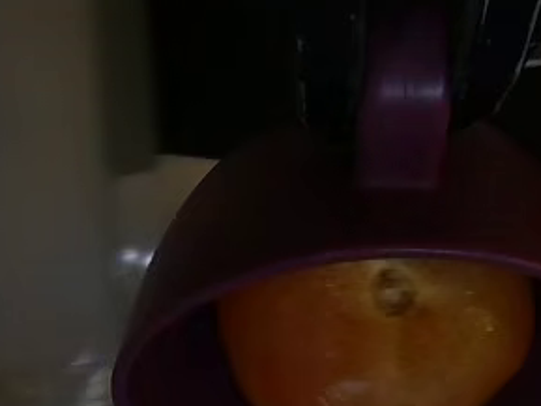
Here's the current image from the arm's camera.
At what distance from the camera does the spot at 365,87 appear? about 7.7cm
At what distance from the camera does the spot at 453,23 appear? about 7.6cm
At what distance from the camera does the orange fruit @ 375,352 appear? about 10.8cm
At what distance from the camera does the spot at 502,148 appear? about 10.3cm
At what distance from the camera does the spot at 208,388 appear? about 12.9cm
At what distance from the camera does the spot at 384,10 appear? about 7.9cm
